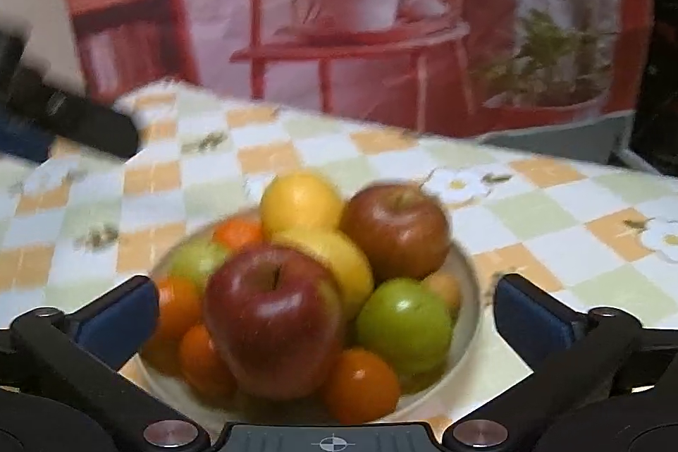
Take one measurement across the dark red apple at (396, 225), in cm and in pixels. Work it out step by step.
Real span ≈ 6.2 cm
Edges: (369, 186), (430, 274)
Span in the image = sqrt((430 - 369)^2 + (274 - 186)^2) = 107 px
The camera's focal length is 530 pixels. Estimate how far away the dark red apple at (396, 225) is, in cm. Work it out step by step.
Depth = focal length * real span / span in the image = 530 * 6.2 / 107 = 30.7 cm
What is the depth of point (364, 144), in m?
0.502
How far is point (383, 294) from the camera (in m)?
0.249
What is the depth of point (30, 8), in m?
1.058
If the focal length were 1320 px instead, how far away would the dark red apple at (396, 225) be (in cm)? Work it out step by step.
Depth = focal length * real span / span in the image = 1320 * 6.2 / 107 = 76.5 cm
